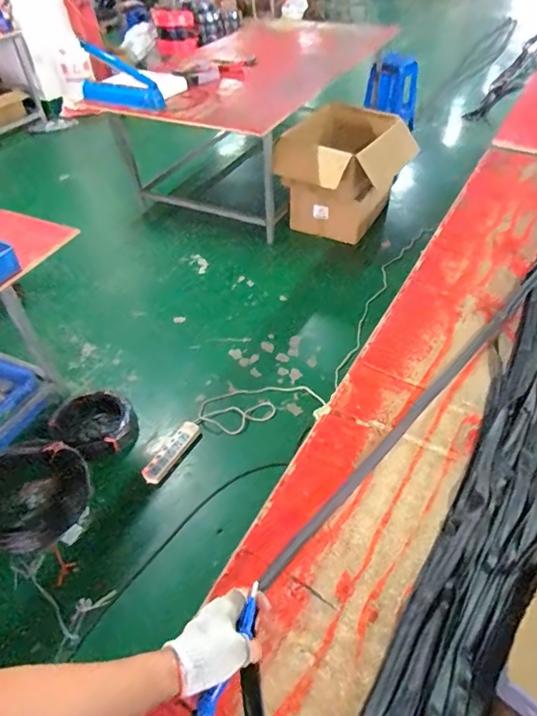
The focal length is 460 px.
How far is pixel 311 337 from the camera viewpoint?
2305 mm

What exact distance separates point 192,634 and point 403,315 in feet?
3.216

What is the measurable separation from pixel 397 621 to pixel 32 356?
6.863ft

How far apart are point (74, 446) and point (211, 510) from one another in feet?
2.094

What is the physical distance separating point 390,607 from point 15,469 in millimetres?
1555

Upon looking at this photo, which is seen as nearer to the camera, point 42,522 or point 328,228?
point 42,522

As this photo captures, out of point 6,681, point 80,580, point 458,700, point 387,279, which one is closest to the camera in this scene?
point 6,681

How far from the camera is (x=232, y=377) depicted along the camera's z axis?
211.6cm

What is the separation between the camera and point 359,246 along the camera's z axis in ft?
9.006

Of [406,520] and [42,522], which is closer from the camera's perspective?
[406,520]

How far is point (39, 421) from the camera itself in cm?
196.8

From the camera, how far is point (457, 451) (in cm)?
97.2

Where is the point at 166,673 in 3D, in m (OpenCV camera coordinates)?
(-0.113, 0.351, 0.511)

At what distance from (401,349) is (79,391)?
1453mm

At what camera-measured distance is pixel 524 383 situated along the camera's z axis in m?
1.069

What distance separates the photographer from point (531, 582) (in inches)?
29.89

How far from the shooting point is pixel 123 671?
0.491 m

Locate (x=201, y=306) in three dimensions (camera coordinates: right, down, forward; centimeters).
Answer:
(-37.3, -28.6, 259.5)

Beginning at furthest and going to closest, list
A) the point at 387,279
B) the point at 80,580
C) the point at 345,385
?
1. the point at 387,279
2. the point at 80,580
3. the point at 345,385

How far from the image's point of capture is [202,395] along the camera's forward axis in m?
2.050

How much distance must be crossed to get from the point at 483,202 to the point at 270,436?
1.180m

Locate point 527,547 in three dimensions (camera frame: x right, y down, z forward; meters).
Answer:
(0.457, 0.335, 0.801)

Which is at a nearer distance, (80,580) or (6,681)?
(6,681)
